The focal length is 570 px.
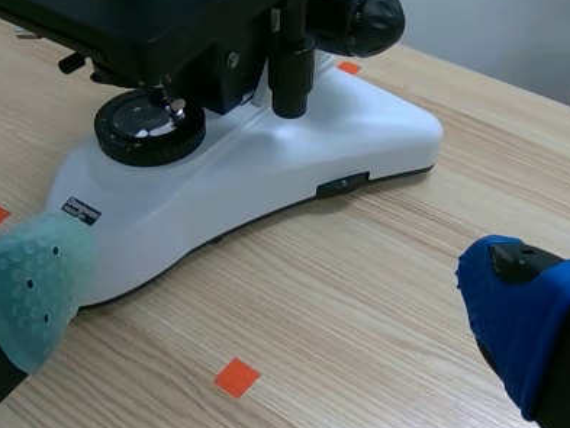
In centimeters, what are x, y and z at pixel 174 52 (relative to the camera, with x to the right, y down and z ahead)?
(-4.3, -6.4, 23.1)

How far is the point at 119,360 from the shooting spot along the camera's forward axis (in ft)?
1.082

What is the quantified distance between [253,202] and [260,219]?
3.4 centimetres

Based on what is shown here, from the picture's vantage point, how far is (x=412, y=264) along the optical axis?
15.11 inches

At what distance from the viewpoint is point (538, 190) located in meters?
0.439

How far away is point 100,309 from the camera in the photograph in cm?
35.4

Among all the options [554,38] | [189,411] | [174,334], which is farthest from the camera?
[554,38]

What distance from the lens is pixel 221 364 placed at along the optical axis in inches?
12.95

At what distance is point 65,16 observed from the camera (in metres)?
0.230

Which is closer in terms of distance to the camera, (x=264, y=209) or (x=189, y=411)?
(x=189, y=411)

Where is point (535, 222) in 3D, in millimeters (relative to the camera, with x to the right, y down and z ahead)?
(188, 6, 415)

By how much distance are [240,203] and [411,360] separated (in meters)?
0.145

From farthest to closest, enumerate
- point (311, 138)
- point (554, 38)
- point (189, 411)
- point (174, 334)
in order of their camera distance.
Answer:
1. point (554, 38)
2. point (311, 138)
3. point (174, 334)
4. point (189, 411)

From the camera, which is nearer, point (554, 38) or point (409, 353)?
point (409, 353)

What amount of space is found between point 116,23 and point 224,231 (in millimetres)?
176

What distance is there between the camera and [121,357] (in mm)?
331

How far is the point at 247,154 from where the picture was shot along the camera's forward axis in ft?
1.185

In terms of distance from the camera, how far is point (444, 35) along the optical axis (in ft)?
4.487

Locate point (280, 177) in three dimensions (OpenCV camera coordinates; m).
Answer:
(-0.002, -0.023, 0.376)

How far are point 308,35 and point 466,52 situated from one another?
1.193m

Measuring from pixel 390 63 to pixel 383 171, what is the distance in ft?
0.616

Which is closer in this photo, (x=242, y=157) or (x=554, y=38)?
(x=242, y=157)

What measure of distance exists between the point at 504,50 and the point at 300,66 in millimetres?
1239
